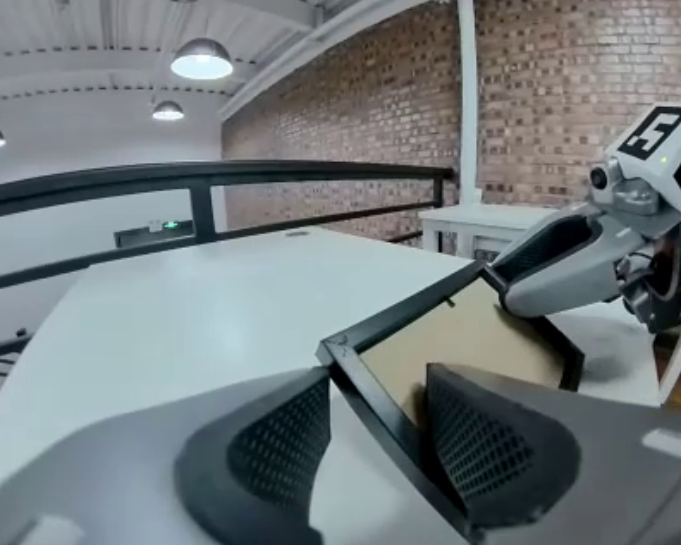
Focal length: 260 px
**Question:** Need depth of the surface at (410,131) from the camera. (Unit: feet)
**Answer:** 6.2 feet

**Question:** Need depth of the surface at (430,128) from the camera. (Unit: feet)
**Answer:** 5.8 feet

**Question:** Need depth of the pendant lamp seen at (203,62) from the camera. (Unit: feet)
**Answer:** 5.3 feet

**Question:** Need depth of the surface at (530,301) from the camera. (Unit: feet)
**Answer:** 0.4 feet

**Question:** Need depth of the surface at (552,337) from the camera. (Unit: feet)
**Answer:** 0.5 feet

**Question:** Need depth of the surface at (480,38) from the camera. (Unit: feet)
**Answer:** 4.0 feet

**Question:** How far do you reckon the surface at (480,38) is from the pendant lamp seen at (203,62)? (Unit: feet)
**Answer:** 7.0 feet

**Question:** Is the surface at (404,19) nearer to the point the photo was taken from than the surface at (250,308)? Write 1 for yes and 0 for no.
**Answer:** 0

